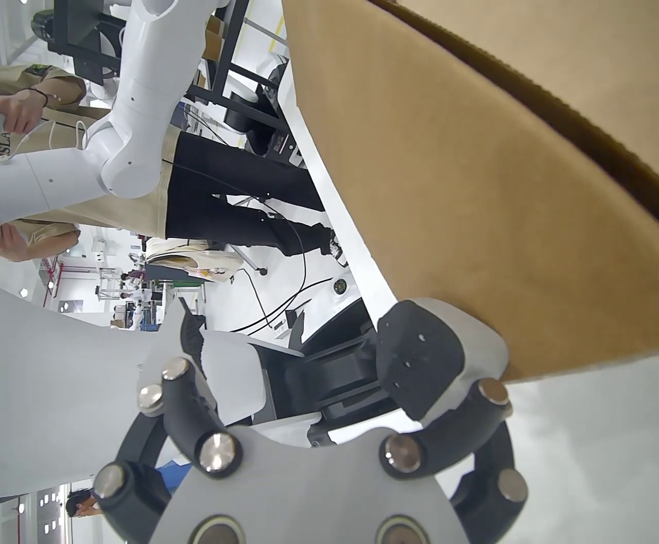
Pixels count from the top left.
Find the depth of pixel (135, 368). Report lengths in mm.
337 mm
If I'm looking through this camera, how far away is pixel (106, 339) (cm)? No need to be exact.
34 cm
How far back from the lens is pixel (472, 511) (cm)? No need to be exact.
6 cm
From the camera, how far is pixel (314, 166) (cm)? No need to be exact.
41 cm
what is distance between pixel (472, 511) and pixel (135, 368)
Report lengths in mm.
407 mm
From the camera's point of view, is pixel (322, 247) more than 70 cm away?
Yep
